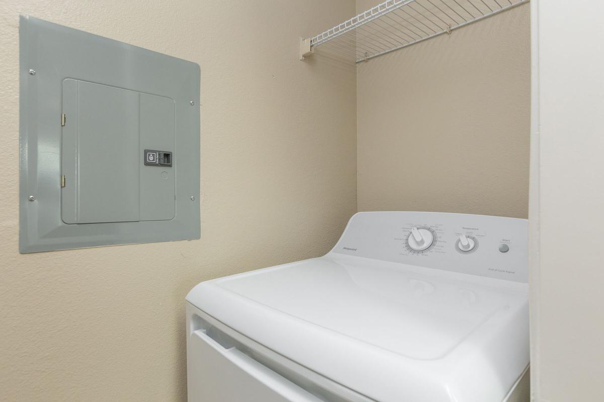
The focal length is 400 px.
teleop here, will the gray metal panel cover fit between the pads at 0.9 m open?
Yes.
